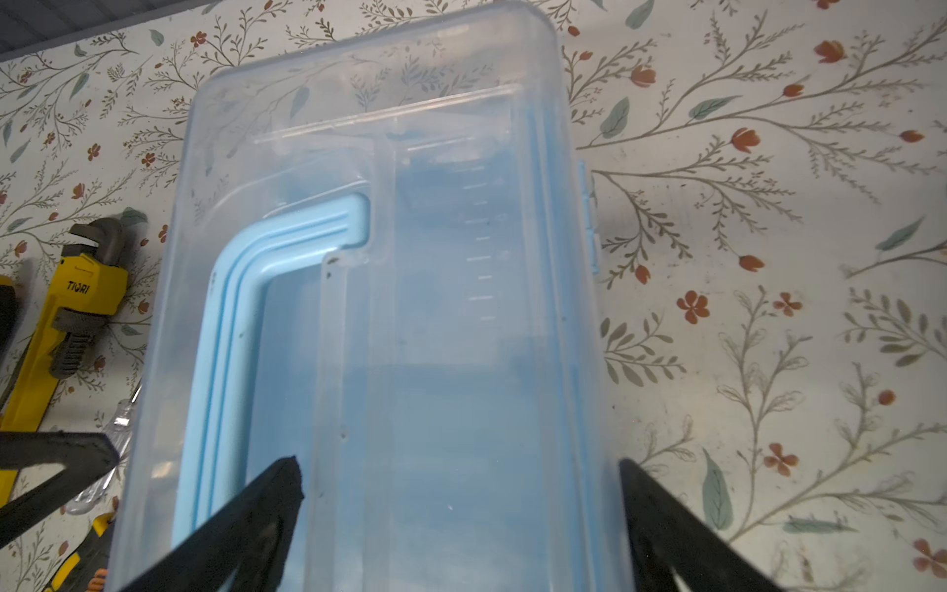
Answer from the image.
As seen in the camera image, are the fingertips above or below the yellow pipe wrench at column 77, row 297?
below
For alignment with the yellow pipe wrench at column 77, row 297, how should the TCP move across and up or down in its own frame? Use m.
0.294 m left; 0.035 m down
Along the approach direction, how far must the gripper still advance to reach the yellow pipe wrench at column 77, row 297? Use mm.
about 170 mm
